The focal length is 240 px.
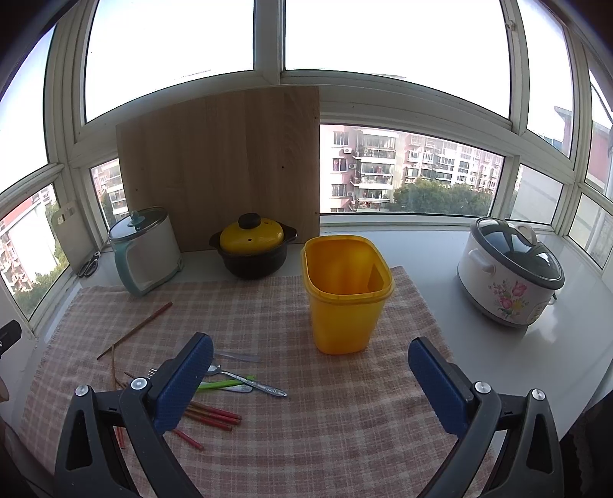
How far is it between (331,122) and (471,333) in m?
0.60

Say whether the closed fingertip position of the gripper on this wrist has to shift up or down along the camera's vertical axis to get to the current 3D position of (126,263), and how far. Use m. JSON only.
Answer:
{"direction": "up", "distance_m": 0.042}

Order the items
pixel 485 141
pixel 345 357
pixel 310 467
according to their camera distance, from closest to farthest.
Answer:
1. pixel 310 467
2. pixel 345 357
3. pixel 485 141

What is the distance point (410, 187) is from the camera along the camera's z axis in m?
0.69

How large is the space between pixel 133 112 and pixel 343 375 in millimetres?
789

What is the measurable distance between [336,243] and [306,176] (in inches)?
9.73

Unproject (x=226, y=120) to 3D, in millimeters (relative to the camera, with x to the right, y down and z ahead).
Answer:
(-191, -340, 448)

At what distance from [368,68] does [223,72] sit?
38.9 cm

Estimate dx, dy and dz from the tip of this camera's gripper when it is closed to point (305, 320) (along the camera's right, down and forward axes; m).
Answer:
(-0.007, 0.061, 0.289)

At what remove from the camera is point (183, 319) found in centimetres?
41.2

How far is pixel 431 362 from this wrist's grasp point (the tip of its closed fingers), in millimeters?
68

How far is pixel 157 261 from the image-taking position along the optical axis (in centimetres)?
46.1

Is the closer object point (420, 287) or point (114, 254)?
point (114, 254)

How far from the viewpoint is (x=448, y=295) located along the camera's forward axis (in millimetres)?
463

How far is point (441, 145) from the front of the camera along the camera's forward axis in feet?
1.99

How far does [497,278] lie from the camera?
0.34m

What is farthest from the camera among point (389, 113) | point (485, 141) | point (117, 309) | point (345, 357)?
point (485, 141)

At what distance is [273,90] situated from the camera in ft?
1.39

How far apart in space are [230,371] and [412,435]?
0.29 meters

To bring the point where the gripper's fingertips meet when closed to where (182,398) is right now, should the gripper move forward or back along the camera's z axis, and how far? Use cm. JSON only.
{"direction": "back", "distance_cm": 5.6}

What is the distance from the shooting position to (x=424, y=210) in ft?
2.45

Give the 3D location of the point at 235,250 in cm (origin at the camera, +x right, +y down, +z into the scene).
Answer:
(-14.9, -3.3, 46.6)

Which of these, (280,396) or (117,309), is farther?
(117,309)

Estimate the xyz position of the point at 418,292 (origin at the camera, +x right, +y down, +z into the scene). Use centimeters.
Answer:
(23.5, 5.5, 46.2)

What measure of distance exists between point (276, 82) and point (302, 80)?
75 mm

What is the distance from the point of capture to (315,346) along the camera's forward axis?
375 mm

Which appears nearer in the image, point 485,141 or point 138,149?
point 138,149
